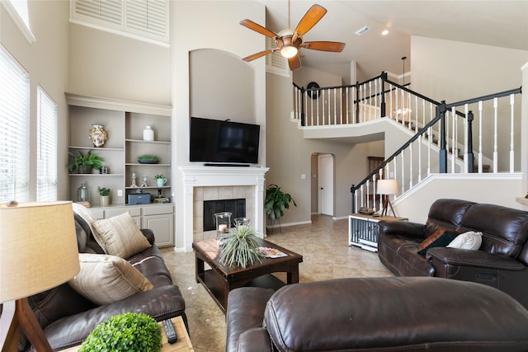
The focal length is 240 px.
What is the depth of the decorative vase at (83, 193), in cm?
373.0
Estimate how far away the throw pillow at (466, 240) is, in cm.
221.7
